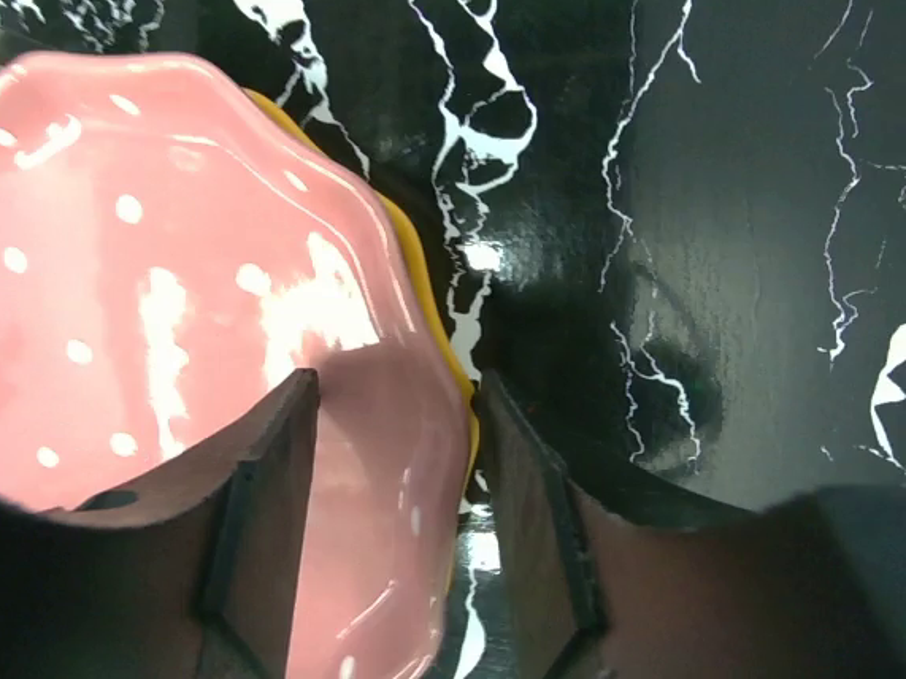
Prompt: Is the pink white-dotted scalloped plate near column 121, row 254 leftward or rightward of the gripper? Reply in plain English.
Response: In the photo, the pink white-dotted scalloped plate is found to the left of the gripper.

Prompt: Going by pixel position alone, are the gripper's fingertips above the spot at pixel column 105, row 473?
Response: Yes.

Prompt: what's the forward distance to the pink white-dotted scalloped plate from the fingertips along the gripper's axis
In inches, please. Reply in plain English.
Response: The pink white-dotted scalloped plate lies ahead of the gripper tips, along the gripper axis, by 1.4 inches.

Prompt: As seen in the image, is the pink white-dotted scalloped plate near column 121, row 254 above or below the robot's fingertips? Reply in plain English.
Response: In the image, the pink white-dotted scalloped plate near column 121, row 254 is above the robot's fingertips.

